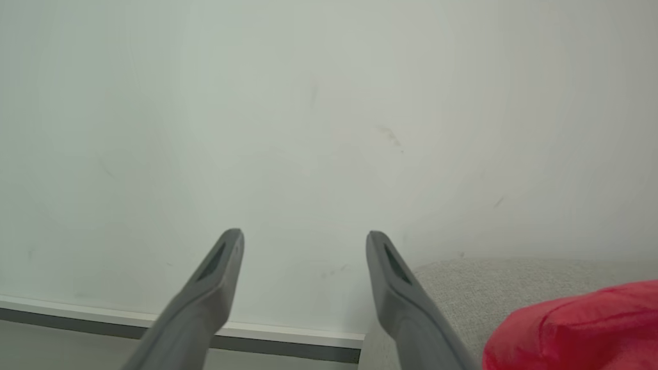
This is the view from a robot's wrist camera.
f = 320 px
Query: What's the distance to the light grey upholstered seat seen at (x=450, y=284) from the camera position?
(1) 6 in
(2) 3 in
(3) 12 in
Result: (3)
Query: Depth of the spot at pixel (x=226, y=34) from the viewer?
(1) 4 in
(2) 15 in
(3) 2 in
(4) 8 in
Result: (2)
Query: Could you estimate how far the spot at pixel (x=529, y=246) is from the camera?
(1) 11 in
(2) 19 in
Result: (2)
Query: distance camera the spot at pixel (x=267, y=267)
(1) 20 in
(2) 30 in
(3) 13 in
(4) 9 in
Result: (1)
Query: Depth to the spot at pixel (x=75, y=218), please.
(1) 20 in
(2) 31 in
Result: (1)
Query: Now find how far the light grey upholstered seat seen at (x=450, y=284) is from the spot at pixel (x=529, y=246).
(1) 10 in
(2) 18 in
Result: (1)
